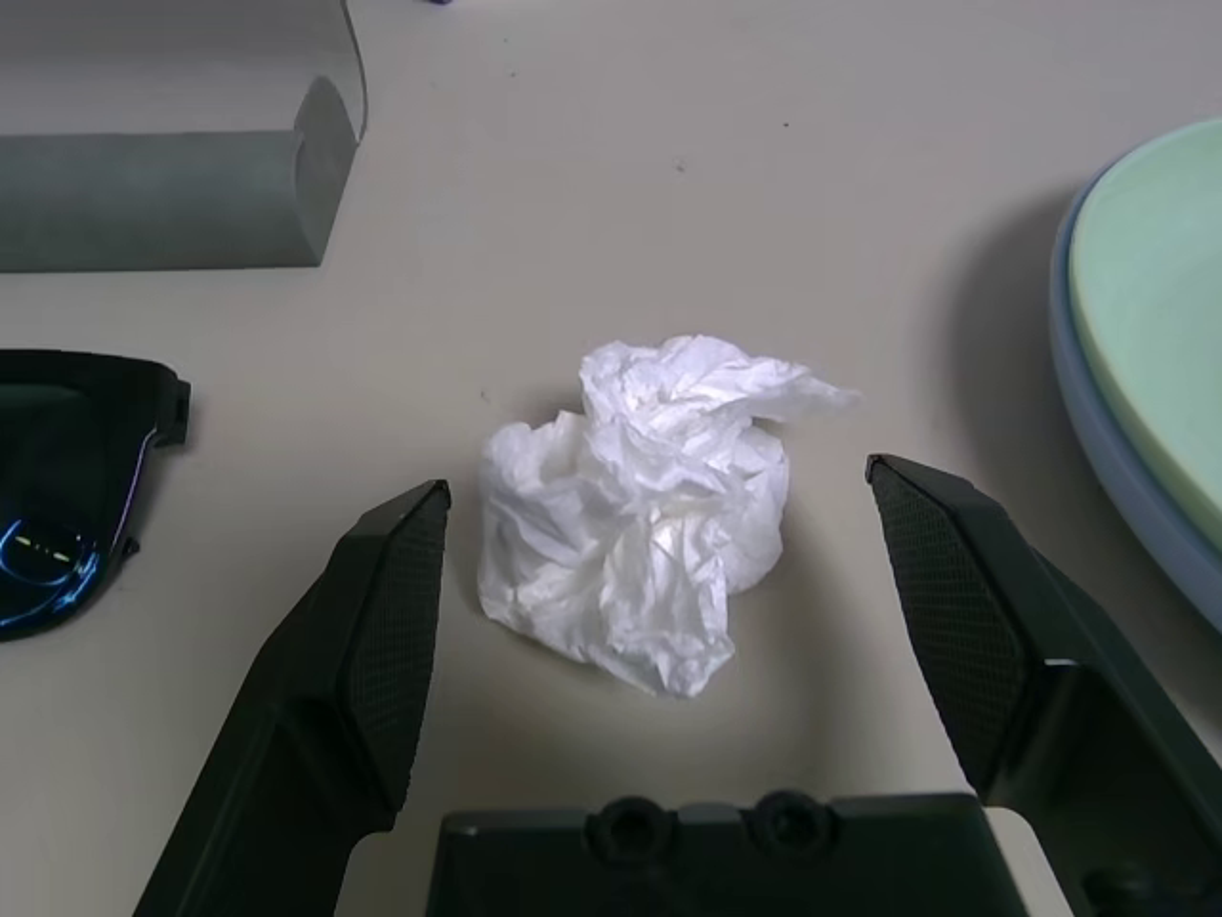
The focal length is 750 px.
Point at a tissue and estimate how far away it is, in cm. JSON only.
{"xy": [642, 507], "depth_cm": 12.3}
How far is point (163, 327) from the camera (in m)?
0.18
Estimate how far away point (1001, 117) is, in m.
0.23
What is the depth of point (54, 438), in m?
0.14
